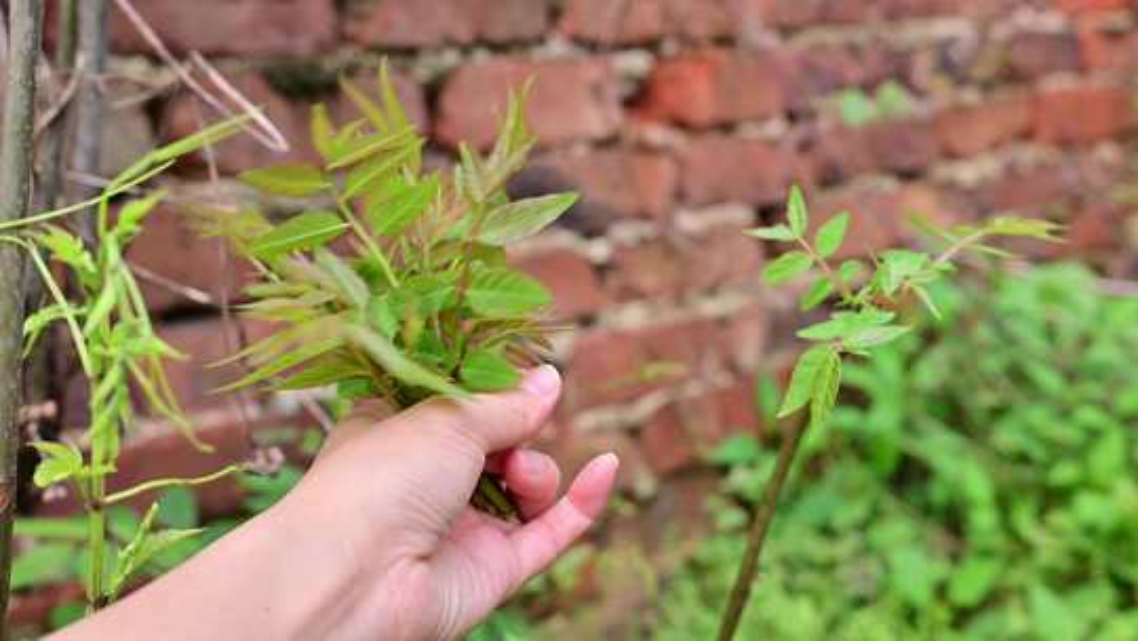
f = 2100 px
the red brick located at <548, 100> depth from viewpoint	229.8 cm
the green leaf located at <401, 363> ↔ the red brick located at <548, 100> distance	120.4 cm
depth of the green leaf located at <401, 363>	112.5 cm
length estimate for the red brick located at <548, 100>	19.7 cm
